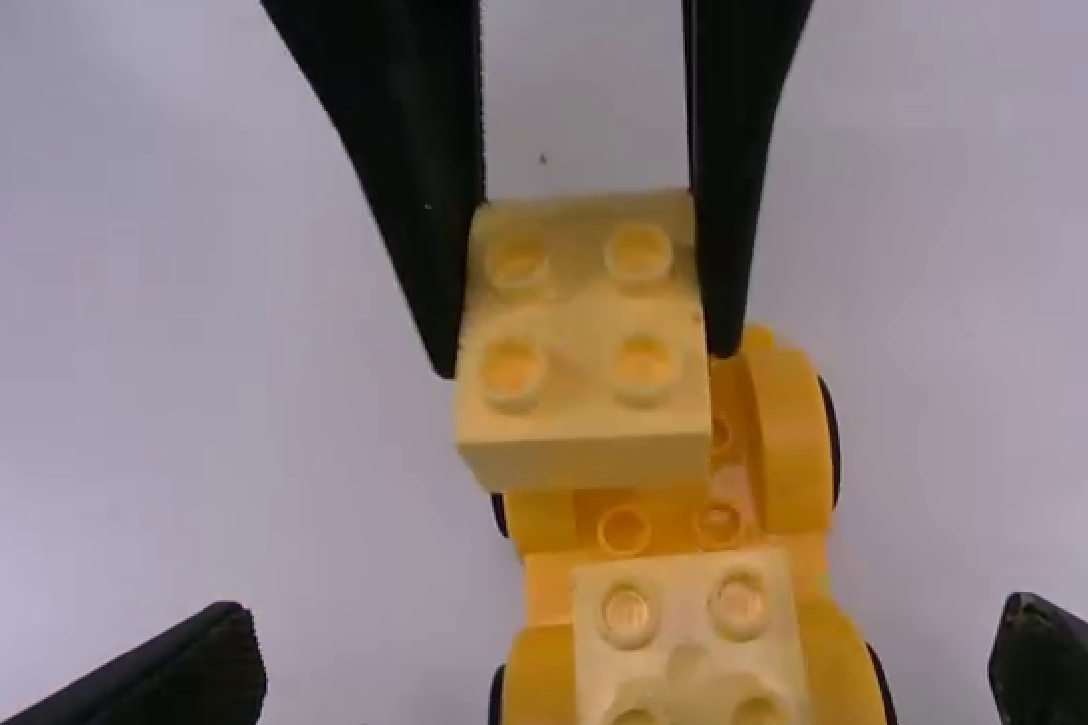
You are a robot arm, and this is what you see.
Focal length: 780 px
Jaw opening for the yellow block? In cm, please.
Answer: About 3.1cm.
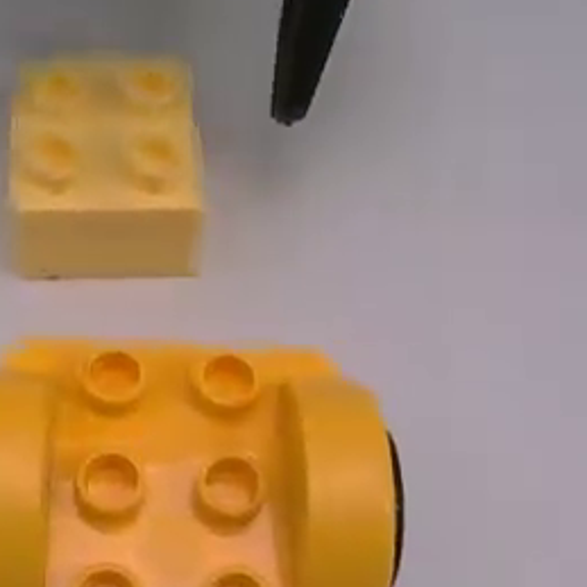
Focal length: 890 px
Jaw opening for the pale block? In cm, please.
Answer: About 3.2cm.
